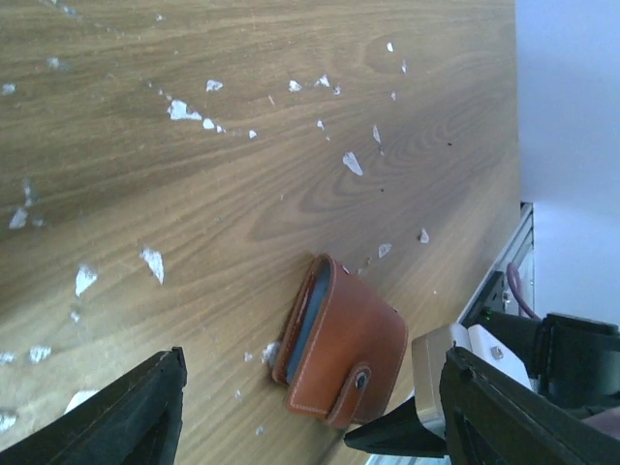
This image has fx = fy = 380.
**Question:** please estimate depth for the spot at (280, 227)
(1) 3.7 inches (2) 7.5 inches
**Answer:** 2

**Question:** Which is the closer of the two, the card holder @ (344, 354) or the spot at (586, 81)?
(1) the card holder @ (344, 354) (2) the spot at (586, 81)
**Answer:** 1

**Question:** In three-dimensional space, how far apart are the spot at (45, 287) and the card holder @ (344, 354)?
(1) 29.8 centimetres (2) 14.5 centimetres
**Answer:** 2

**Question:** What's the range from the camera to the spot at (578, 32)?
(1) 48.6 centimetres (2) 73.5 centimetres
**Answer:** 1

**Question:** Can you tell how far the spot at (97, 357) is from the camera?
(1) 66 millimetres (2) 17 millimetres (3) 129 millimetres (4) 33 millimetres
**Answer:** 3

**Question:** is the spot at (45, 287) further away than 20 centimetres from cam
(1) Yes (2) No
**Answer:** 2

